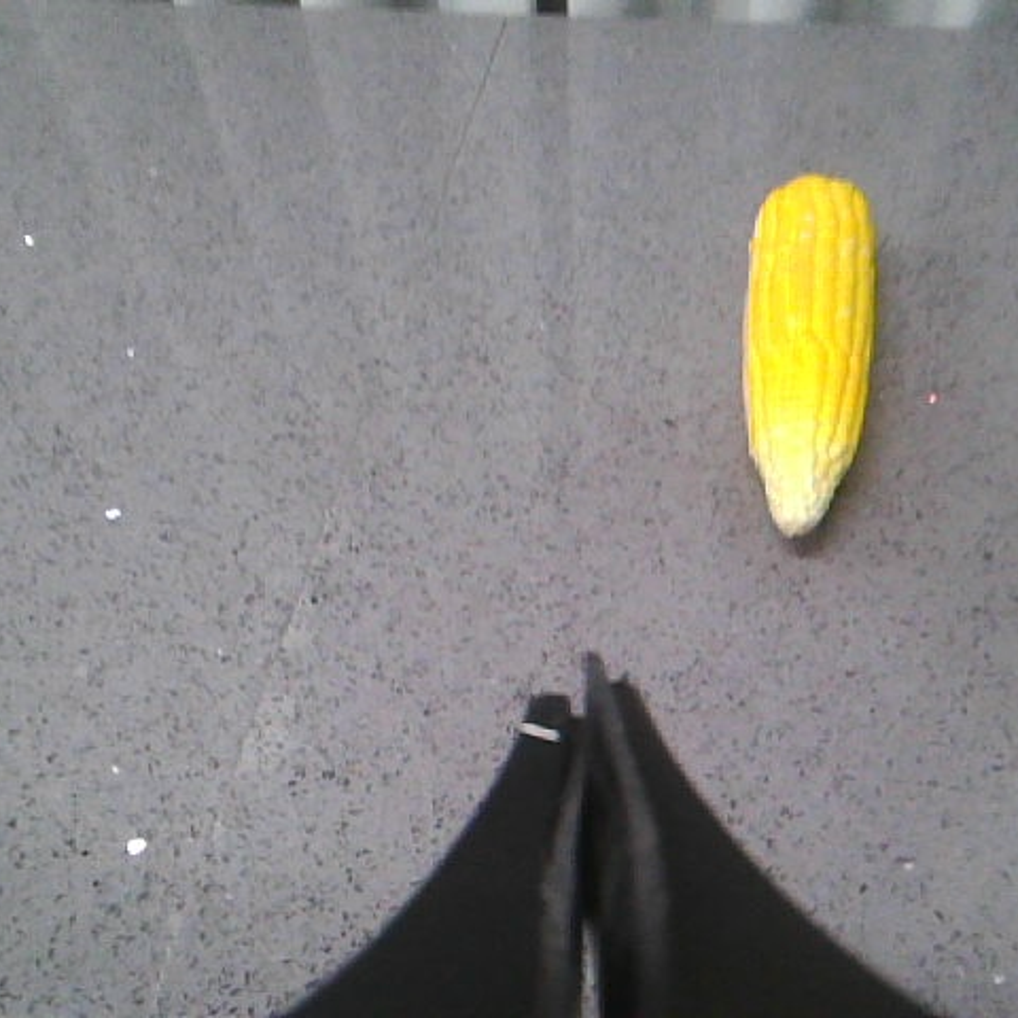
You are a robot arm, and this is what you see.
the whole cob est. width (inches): 1.9
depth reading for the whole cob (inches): 15.1
